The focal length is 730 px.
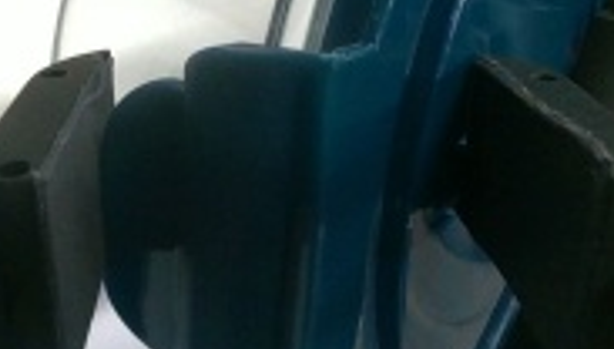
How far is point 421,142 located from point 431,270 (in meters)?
0.04

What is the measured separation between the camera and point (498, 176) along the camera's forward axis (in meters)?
0.11

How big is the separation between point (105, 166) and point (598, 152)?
67 mm

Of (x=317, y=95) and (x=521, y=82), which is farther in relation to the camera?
(x=521, y=82)

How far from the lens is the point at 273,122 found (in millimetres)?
89

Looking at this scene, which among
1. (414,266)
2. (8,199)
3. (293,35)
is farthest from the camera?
(414,266)

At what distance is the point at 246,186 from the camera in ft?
0.30

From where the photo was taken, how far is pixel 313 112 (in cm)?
8.7

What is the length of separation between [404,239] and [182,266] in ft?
0.11

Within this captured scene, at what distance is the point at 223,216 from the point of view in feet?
0.31

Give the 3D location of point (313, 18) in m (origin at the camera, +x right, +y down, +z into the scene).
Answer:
(0.001, -0.021, 0.099)

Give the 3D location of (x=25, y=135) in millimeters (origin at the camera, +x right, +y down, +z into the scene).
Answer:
(-34, -5, 86)

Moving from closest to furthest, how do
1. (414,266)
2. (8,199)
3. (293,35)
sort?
(8,199), (293,35), (414,266)

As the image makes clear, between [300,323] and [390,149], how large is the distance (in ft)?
0.09

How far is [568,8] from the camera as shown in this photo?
0.19 meters

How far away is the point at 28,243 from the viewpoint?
7.9 centimetres

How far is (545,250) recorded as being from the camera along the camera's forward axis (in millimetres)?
96

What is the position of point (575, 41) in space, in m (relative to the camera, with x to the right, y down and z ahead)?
(0.068, -0.034, 0.190)

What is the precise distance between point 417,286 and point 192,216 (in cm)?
5.3

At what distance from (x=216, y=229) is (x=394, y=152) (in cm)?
2.9

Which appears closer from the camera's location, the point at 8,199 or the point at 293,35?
the point at 8,199

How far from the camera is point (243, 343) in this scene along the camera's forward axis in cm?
9.8
